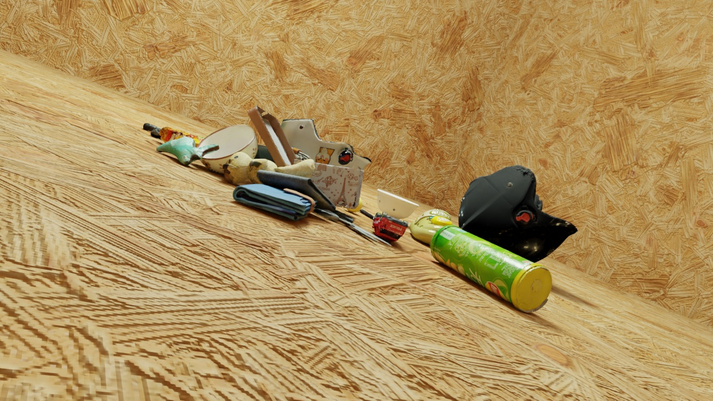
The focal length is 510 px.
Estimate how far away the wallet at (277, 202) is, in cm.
76.1
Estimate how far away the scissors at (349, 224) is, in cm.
89.8
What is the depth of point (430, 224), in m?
1.115
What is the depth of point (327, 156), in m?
0.948
